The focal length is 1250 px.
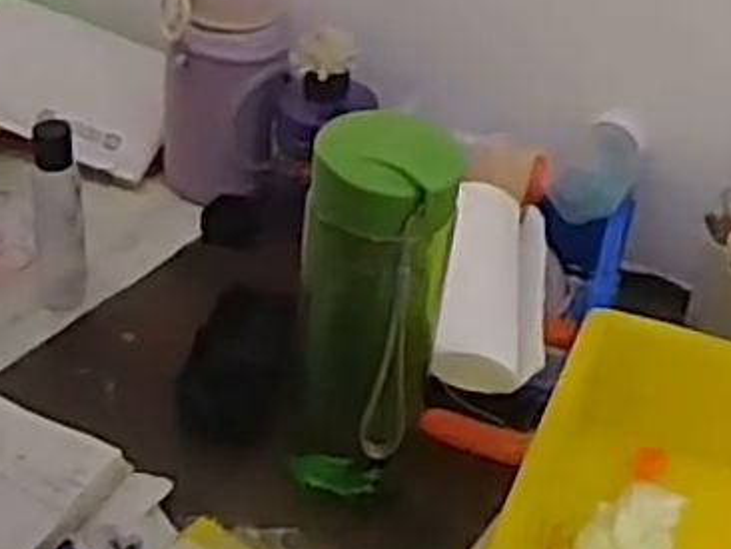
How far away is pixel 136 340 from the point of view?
2.533 feet

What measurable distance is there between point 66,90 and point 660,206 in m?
0.429

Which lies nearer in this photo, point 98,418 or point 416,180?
point 416,180

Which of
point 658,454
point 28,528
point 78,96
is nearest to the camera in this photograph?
point 28,528

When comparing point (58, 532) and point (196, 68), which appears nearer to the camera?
point (58, 532)

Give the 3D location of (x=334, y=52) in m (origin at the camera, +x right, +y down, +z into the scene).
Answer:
(-0.021, -0.142, 0.811)

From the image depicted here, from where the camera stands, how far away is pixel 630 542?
0.626 m

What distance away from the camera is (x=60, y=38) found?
0.926 metres

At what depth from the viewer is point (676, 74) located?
0.789 m

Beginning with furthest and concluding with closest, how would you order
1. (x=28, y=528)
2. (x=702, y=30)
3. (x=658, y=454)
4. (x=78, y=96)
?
(x=78, y=96), (x=702, y=30), (x=658, y=454), (x=28, y=528)

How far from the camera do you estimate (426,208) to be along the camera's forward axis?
1.790 feet

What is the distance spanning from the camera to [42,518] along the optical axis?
61.1cm

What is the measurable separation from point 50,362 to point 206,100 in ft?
0.704

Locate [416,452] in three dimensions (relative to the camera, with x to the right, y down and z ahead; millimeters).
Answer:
(29, 101, 713)

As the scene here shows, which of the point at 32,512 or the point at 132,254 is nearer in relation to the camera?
the point at 32,512

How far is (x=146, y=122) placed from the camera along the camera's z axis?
923mm

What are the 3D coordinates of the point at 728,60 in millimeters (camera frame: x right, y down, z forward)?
(213, -126, 781)

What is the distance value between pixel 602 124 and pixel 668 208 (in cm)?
6.7

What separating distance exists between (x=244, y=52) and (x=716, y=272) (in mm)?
332

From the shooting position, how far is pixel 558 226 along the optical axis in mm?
788

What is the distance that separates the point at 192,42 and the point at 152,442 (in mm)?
283

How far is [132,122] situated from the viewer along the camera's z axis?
92.0cm

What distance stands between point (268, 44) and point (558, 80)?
0.625 feet
